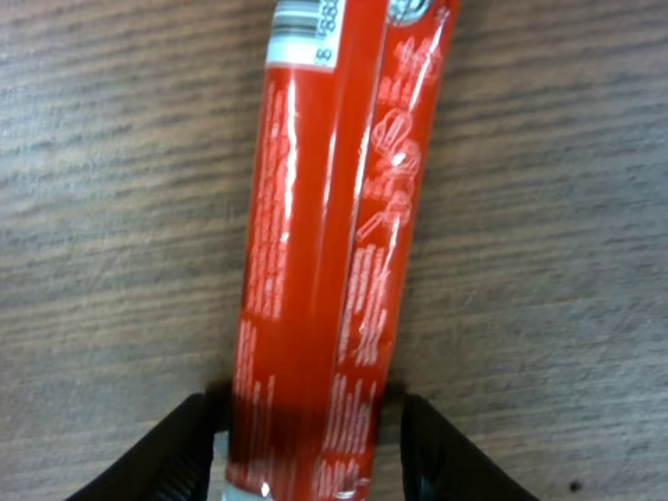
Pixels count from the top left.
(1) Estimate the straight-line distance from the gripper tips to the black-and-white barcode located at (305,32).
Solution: about 2.9 in
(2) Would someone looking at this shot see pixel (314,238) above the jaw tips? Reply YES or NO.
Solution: YES
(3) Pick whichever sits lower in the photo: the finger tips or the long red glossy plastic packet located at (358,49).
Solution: the finger tips
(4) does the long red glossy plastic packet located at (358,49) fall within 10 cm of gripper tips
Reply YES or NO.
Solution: YES
